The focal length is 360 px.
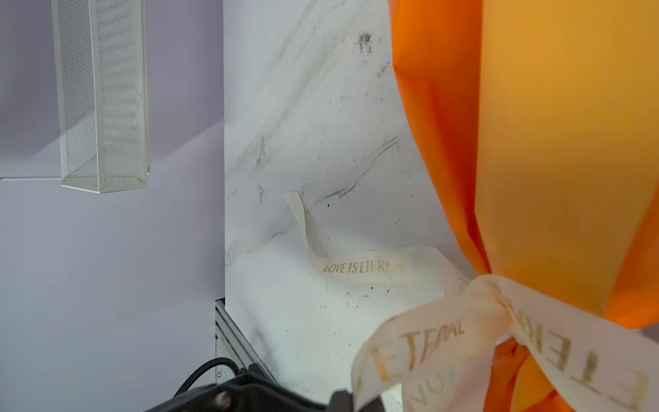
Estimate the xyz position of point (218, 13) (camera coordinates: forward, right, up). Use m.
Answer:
(0.661, -0.197, 0.326)

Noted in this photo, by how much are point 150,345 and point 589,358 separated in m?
0.764

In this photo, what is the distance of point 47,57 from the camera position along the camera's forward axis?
543 mm

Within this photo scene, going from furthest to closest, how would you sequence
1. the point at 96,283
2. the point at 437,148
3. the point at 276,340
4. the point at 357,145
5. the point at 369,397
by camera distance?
the point at 96,283 → the point at 276,340 → the point at 357,145 → the point at 437,148 → the point at 369,397

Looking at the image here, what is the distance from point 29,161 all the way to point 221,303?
38.0cm

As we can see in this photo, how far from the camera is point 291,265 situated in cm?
44.9

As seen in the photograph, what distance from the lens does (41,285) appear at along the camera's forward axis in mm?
597

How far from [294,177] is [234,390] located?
0.300 m

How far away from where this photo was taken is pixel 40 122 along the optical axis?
555mm

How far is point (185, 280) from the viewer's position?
71.5 centimetres

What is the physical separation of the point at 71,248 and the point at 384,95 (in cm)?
57.7

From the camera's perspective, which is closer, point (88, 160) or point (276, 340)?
point (276, 340)

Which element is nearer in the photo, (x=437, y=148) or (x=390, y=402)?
(x=437, y=148)

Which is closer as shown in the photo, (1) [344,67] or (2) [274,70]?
(1) [344,67]

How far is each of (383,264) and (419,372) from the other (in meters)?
0.198

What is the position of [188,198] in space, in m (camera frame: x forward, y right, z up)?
(0.690, -0.260, 0.014)

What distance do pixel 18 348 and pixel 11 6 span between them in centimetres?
47.3

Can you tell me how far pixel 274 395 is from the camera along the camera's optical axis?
146 mm

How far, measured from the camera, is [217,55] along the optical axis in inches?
26.38

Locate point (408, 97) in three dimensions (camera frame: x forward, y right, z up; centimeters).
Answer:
(16.0, 3.6, 4.6)

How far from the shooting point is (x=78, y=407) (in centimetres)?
65.9

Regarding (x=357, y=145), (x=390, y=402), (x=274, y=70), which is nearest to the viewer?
(x=390, y=402)

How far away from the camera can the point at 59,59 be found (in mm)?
538
